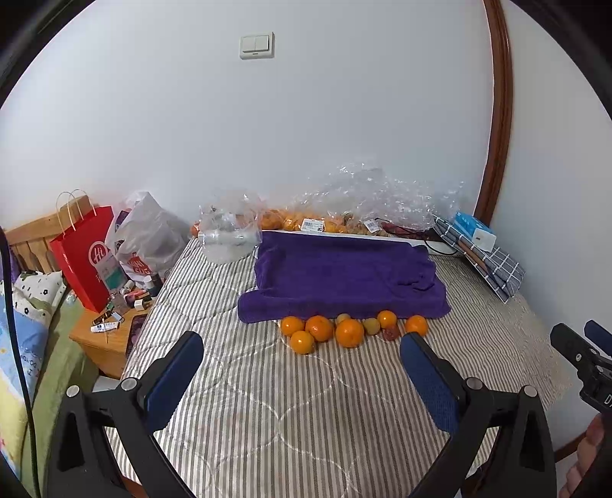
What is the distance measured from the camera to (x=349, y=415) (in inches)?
9.82

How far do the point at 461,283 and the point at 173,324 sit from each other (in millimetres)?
619

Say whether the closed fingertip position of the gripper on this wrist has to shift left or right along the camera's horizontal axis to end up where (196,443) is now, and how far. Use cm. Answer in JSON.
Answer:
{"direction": "left", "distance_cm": 13.0}

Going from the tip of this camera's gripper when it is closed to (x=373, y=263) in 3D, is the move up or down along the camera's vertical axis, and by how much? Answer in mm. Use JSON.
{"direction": "up", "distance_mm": 38}

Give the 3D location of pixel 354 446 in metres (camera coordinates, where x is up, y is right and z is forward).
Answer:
(-0.215, 0.060, 0.214)

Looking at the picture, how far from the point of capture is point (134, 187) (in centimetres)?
58.9

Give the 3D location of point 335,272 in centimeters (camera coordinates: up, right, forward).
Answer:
(-1.6, 6.6, 48.3)

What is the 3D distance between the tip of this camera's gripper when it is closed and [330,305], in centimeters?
24.8

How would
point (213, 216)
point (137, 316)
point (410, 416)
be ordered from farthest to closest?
1. point (137, 316)
2. point (213, 216)
3. point (410, 416)

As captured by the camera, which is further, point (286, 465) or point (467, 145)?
point (467, 145)

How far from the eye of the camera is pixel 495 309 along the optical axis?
400 mm

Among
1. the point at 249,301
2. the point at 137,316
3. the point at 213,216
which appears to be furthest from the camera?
the point at 137,316

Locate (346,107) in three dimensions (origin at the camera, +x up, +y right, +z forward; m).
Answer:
(0.428, 0.117, 0.527)

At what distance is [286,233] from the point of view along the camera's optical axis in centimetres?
53.5

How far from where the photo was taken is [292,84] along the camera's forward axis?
1.587ft

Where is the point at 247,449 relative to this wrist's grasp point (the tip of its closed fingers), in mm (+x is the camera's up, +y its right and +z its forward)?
(-181, -65, 76)

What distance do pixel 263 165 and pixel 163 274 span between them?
42.0 centimetres

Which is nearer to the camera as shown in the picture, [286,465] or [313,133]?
[286,465]

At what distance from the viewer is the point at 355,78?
1.565 ft

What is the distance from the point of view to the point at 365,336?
14.05 inches

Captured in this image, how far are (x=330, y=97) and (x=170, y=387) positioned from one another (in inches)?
26.45

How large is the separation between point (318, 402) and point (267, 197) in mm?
553

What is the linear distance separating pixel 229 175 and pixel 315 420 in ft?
2.035

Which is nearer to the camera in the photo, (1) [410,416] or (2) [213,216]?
(1) [410,416]

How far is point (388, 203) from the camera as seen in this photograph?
24.71 inches

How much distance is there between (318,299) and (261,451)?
0.795 feet

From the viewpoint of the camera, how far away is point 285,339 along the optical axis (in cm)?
34.8
